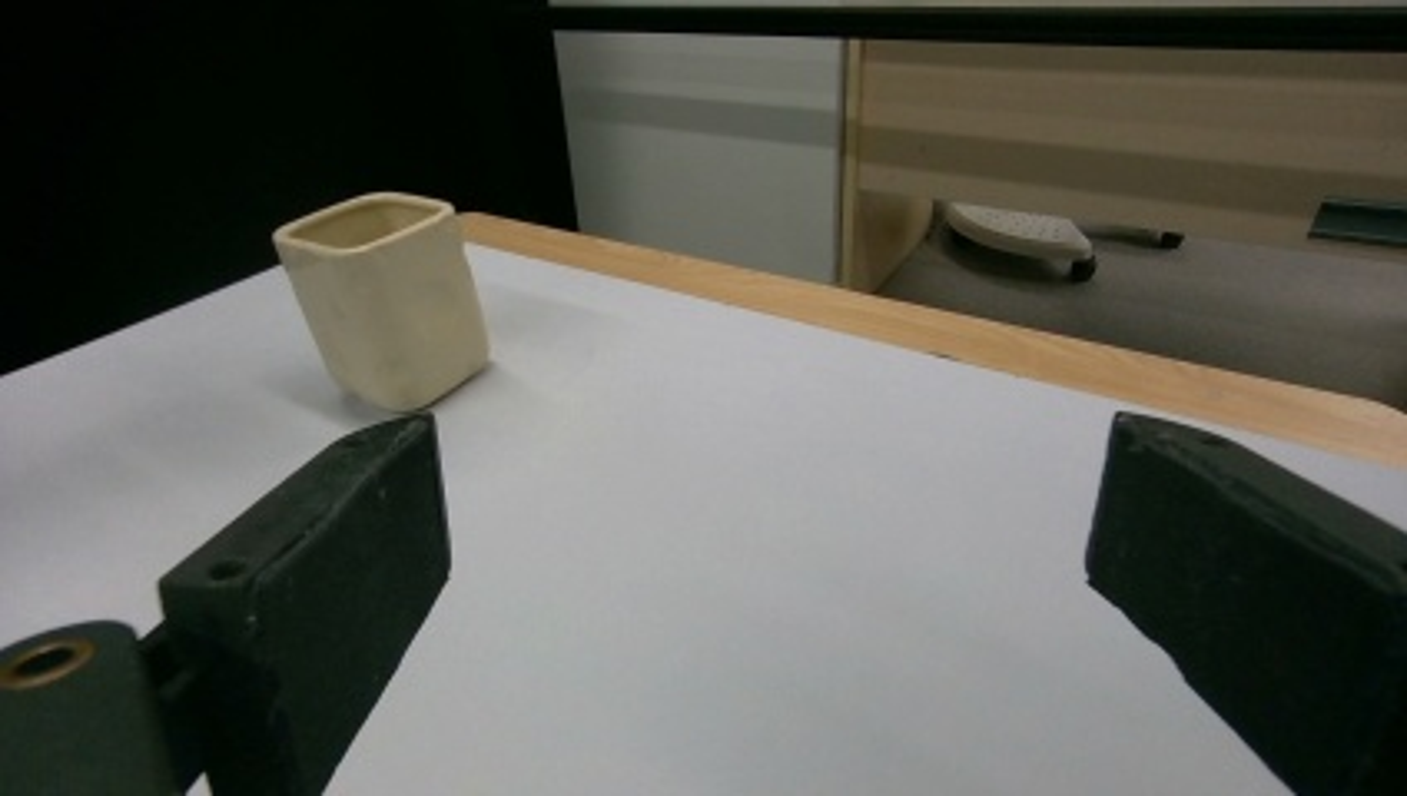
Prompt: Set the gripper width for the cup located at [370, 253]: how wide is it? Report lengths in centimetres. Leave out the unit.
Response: 9.4

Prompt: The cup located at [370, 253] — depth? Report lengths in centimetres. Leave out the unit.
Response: 36.7

